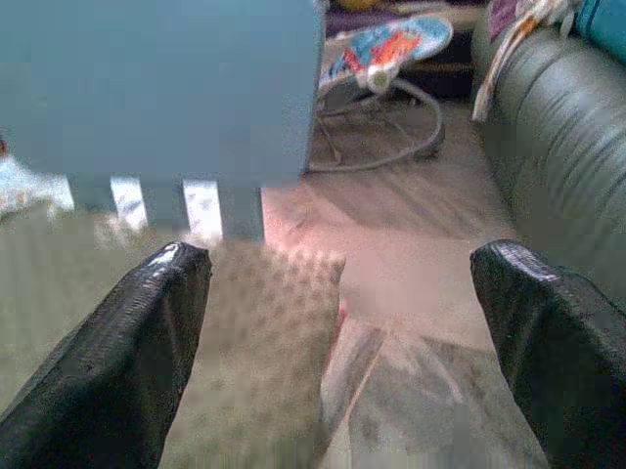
- Which one is deeper in the image, the spot at pixel (536, 108) or the spot at pixel (303, 262)?
A. the spot at pixel (303, 262) B. the spot at pixel (536, 108)
- B
- Is the distance from the camera to the spot at pixel (395, 28) greater than the distance to the spot at pixel (15, 234)?
A. No B. Yes
- B
- quick check: the spot at pixel (400, 319) or the spot at pixel (74, 179) closer to cam?
A. the spot at pixel (400, 319) B. the spot at pixel (74, 179)
- B
- How far away from the viewer does the spot at pixel (594, 345) sit?
A. 6.2cm B. 3.2cm C. 1.7cm
- A
